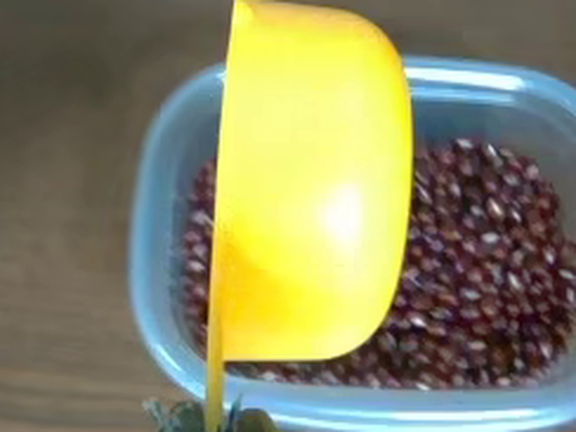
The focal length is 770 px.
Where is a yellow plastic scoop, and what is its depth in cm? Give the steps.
Location: (317, 133)
Edge pixels: (217, 215), (408, 226)
Size in the image = √((408 - 217)² + (226 - 215)²) = 191 px
Actual size ≈ 2.8 cm
Distance from the camera = focal length · actual size / size in the image = 770 · 2.8 / 191 = 11.3 cm
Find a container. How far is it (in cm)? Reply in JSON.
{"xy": [501, 105], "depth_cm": 26.3}
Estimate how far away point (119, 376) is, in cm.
29.8
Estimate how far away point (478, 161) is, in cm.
27.9
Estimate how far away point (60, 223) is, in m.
0.320
